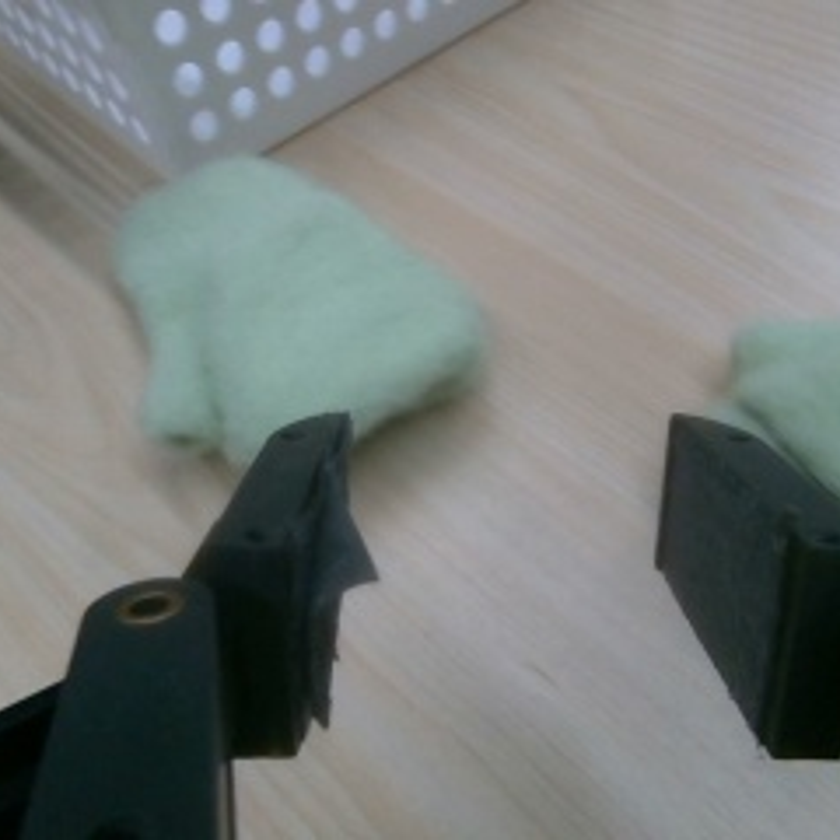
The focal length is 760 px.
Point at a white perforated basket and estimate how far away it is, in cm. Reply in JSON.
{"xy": [222, 61], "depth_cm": 22.2}
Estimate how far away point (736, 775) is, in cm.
14.2
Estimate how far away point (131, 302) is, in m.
0.22
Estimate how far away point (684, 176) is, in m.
0.24
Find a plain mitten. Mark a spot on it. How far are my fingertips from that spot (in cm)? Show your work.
Where the fingertips would meet: at (496, 464), depth ~ 11.2 cm
Plain mitten: at (292, 316), depth ~ 18.5 cm
Ahead = object depth - fingertip depth = 18.5 - 11.2 = 7.3 cm
Right of the fingertips ~ -4.4 cm
Down from the fingertips ~ -3.2 cm
Distance = sqrt(ahead**2 + right**2 + down**2) = sqrt(7.3**2 + (-4.4)**2 + (-3.2)**2) = 9.1 cm
